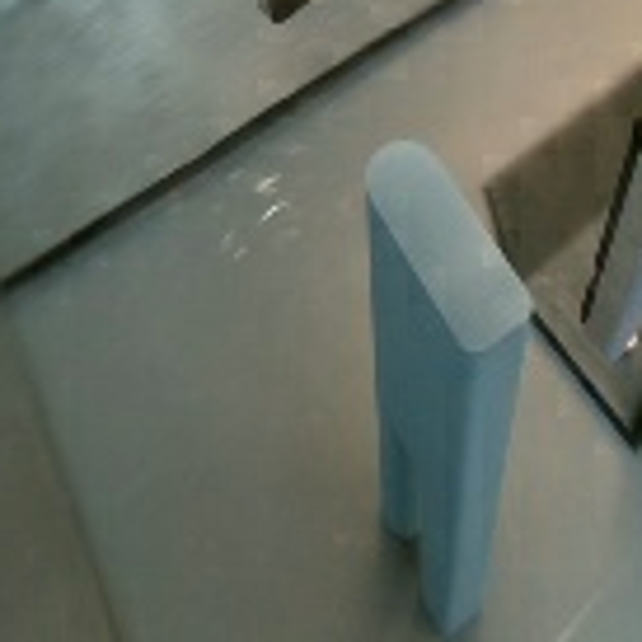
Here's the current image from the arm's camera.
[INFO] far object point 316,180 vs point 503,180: Point 316,180
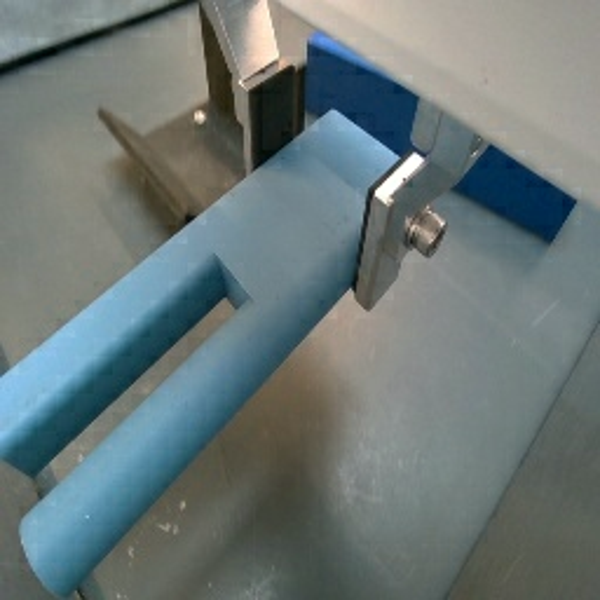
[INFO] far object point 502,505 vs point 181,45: Point 181,45
